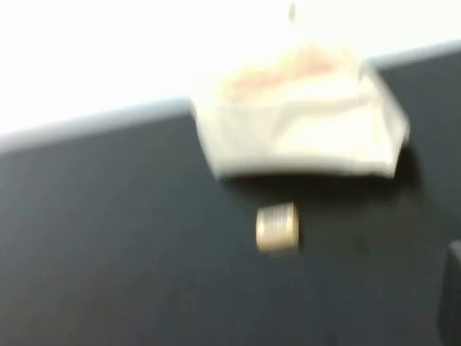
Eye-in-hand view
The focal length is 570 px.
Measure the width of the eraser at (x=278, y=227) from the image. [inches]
About 1.3 in
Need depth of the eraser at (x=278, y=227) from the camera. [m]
About 0.417 m
